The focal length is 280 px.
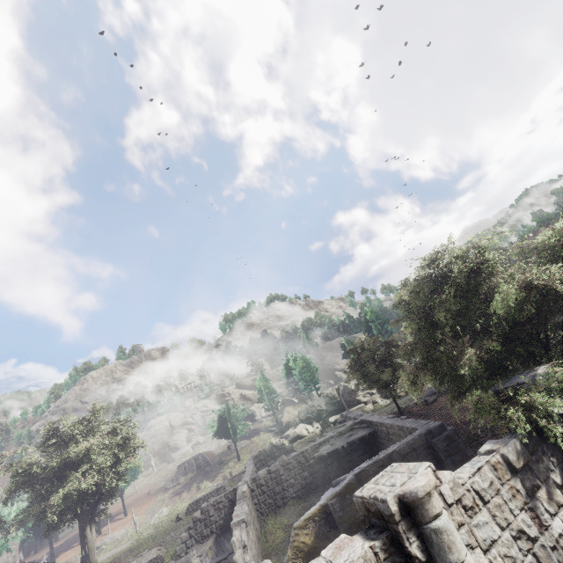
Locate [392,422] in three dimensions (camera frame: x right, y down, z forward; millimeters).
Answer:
(6242, 7919, 15789)

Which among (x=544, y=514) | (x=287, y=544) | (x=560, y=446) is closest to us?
(x=544, y=514)

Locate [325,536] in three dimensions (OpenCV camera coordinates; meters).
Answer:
(1.60, 9.20, 10.16)

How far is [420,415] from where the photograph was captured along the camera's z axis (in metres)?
23.8

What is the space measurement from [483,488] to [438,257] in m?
6.87

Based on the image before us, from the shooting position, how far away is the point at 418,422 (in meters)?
13.5

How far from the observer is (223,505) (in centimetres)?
1822

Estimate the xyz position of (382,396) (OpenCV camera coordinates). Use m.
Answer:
(15.49, 17.65, 43.28)

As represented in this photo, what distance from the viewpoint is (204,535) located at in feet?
57.8

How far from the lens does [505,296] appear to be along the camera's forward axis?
7801 mm

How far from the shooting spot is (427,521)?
480 centimetres

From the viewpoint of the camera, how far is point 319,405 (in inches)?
1879

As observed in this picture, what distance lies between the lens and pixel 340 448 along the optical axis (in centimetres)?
1830

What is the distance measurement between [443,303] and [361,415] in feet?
47.4

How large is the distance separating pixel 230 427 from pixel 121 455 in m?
25.2

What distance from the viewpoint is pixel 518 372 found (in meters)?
8.33

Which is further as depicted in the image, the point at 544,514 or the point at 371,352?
the point at 371,352

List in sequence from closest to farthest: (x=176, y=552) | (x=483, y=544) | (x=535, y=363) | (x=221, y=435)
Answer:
(x=483, y=544) → (x=535, y=363) → (x=176, y=552) → (x=221, y=435)

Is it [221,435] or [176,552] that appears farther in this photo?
[221,435]

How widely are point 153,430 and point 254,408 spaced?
102 feet

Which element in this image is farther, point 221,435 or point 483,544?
point 221,435

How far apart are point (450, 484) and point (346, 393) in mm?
42790

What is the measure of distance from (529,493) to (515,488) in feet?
1.03
